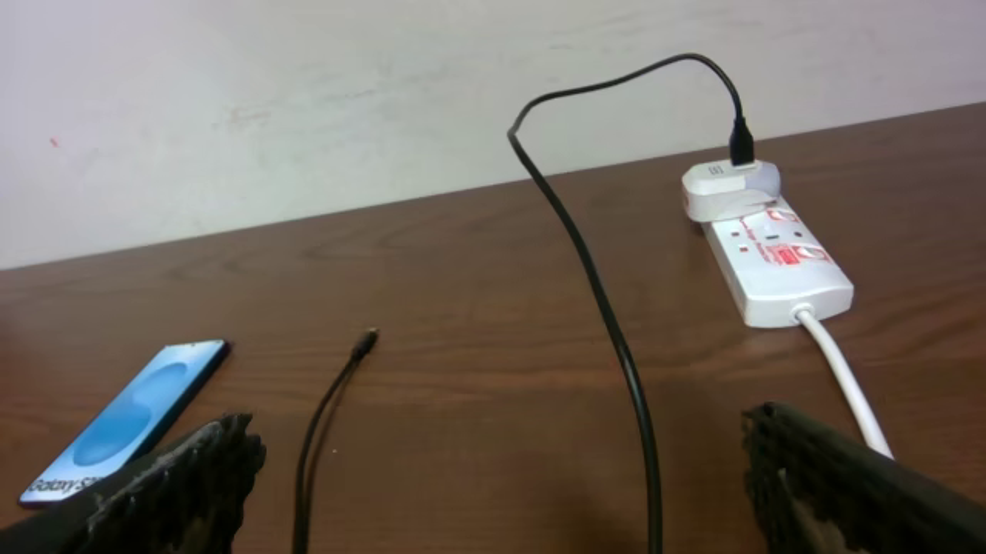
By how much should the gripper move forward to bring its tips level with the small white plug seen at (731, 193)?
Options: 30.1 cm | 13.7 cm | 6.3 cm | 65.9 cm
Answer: 30.1 cm
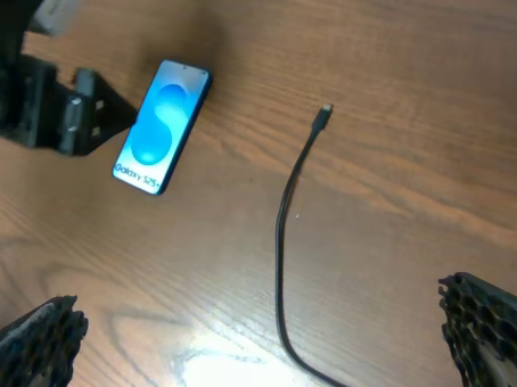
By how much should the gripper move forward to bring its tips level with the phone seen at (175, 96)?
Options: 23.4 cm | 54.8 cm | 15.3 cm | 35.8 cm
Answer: 35.8 cm
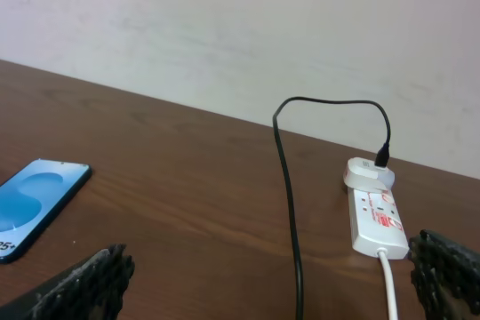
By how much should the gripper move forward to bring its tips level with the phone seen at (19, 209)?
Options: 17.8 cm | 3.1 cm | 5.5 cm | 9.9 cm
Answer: 17.8 cm
